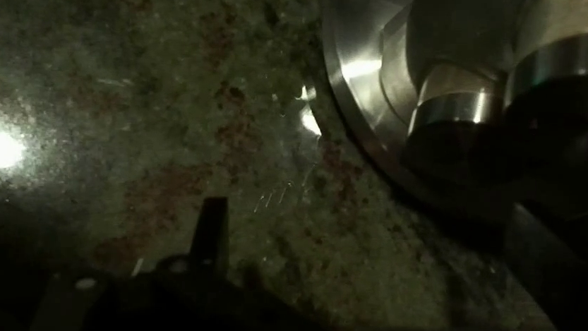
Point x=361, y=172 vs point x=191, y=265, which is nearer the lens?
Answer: Point x=191, y=265.
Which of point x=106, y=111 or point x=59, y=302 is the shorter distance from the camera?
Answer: Point x=59, y=302.
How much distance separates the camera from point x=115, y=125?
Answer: 234 millimeters.
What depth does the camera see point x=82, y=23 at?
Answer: 238 millimeters.
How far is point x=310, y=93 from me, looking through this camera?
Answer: 265 millimeters.
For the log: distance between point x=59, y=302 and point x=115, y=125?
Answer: 146 millimeters.
